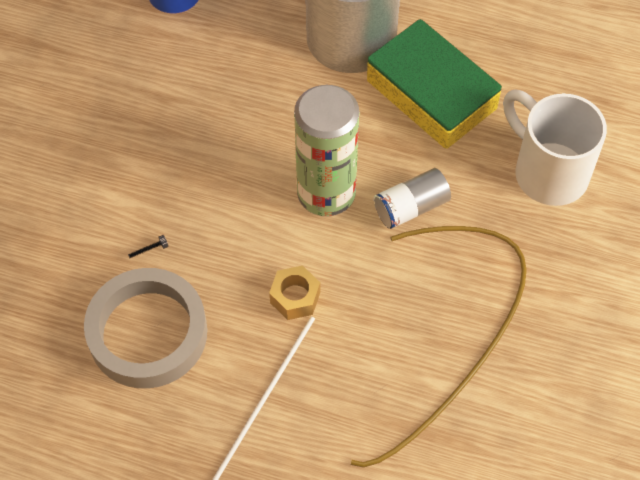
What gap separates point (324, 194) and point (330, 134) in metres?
0.090

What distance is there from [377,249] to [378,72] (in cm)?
17.4

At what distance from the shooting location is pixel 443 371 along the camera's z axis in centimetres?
104.0

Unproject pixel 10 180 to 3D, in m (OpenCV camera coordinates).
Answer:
(-0.282, -0.054, 1.131)

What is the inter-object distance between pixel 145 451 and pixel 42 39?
438 mm

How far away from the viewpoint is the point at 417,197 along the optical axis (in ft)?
3.562

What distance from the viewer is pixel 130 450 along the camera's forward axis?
1007 millimetres

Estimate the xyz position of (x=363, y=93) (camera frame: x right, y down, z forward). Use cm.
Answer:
(4.1, -13.9, 117.7)

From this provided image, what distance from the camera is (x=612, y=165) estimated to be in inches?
44.78

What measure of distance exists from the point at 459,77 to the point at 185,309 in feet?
1.082

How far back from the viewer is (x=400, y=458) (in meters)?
1.004

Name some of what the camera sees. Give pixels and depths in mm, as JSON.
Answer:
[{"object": "mug", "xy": [560, 135], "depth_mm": 1131}]

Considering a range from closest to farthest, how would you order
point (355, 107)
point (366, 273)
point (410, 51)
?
point (355, 107) < point (366, 273) < point (410, 51)

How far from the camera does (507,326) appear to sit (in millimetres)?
1057

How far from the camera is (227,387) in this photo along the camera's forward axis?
103.3cm

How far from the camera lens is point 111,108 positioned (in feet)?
3.836

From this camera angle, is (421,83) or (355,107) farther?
(421,83)

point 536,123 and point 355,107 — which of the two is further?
point 536,123
